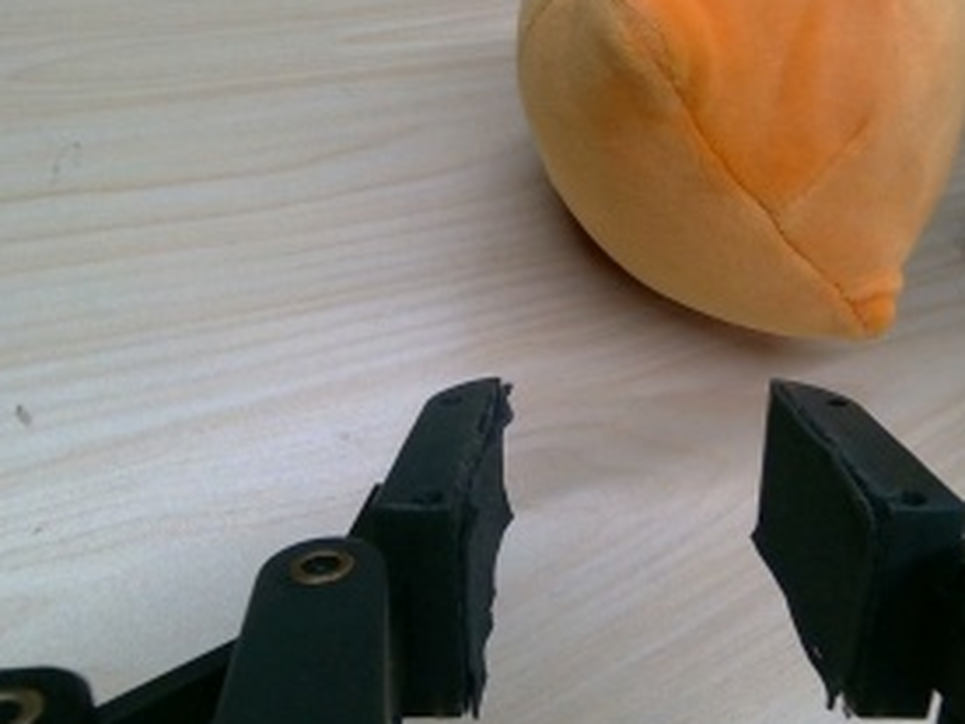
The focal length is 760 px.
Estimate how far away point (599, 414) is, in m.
0.202
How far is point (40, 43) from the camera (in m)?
0.230
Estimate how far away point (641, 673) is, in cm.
16.8
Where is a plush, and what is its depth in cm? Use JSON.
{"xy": [746, 110], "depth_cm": 15.4}
